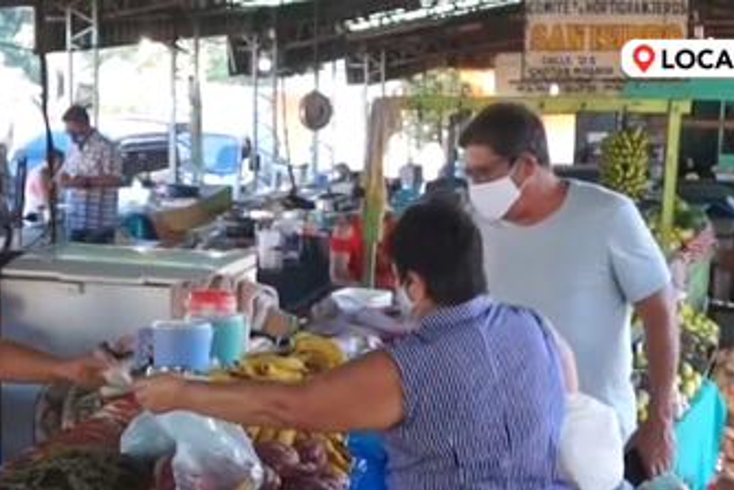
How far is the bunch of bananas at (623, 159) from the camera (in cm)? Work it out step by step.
Opposite edges: (633, 127), (633, 199)
Real size ≈ 39.3 cm
Size in the image = 199 − 127 = 72 px
Focal length ≈ 1530 px
Depth = focal length × real size / size in the image = 1530 × 39.3 / 72 = 835.1 cm
